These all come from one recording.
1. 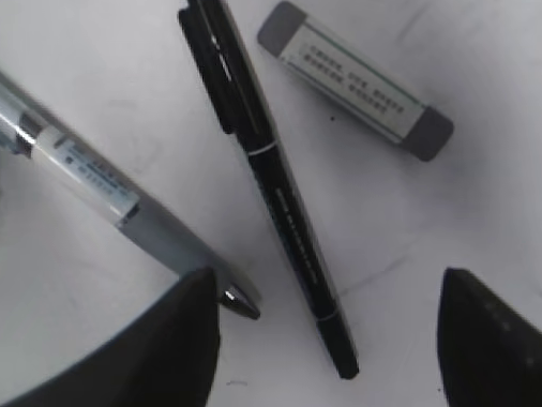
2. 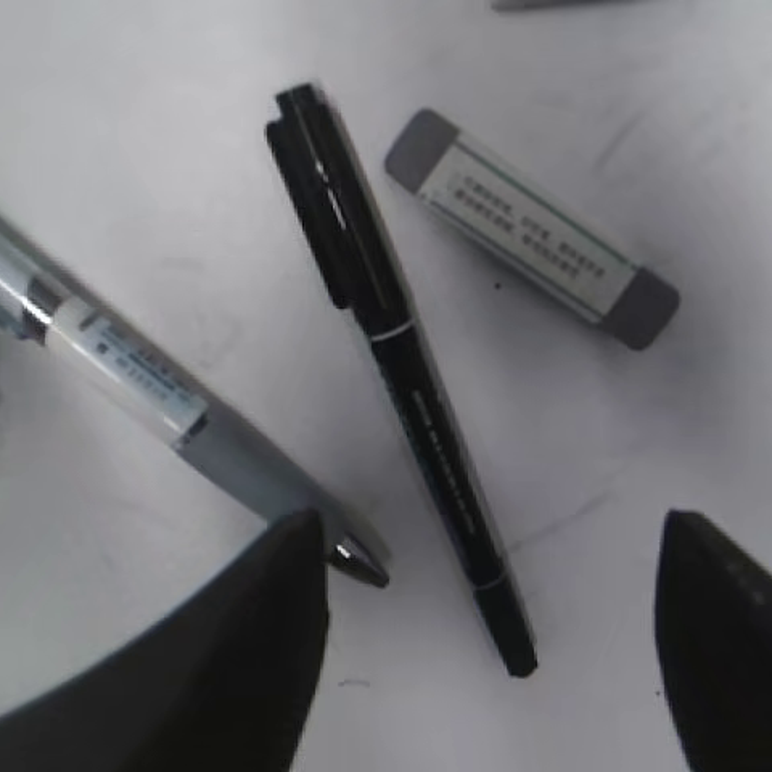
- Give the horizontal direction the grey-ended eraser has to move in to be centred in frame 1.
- left
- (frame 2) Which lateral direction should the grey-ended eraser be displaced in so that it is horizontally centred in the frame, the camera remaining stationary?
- left
